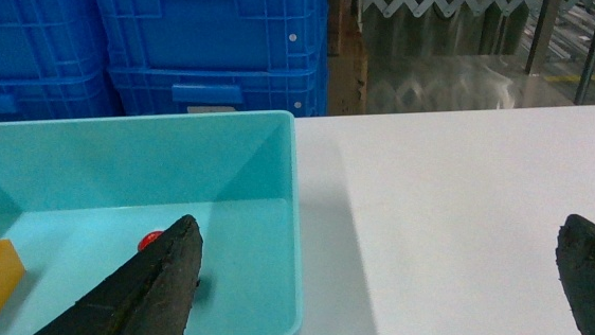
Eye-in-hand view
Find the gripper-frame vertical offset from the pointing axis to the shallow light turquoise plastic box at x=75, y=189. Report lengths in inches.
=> down by 7.2 in
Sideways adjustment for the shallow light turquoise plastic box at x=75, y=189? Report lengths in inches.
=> left by 10.1 in
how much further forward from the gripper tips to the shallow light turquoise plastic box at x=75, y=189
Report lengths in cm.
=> 25.0 cm
